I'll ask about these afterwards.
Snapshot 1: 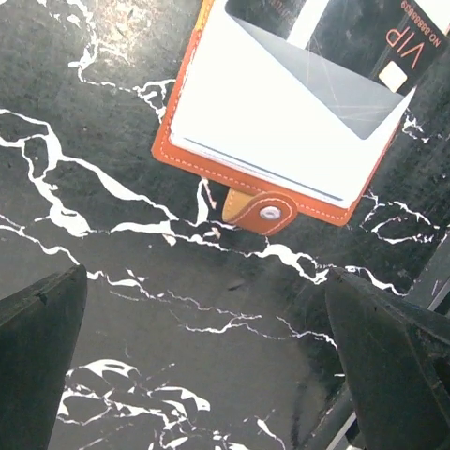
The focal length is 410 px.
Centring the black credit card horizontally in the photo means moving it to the left.
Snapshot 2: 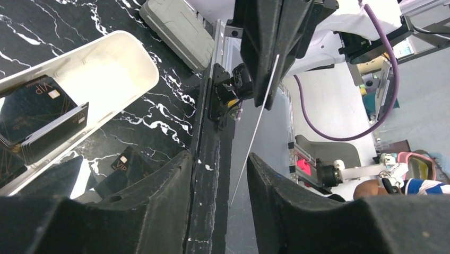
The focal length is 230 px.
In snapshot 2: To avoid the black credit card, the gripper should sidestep right.
